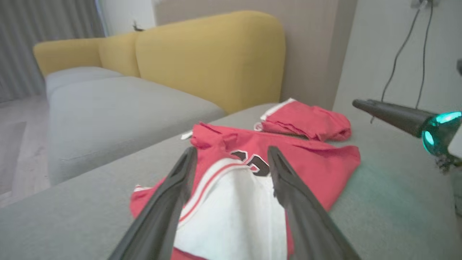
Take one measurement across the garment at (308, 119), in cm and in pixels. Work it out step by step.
Real span ≈ 18.9 cm
Opposite edges: (265, 112), (350, 127)
Apparent span = √((350 - 265)² + (127 - 112)²) = 86 px
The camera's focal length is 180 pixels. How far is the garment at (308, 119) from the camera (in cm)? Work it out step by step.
Depth = focal length × real span / apparent span = 180 × 18.9 / 86 = 39.6 cm
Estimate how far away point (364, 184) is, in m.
0.263
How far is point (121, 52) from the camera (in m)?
1.511
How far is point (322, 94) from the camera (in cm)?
80.4
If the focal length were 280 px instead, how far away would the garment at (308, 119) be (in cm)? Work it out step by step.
Depth = focal length × real span / apparent span = 280 × 18.9 / 86 = 61.5 cm
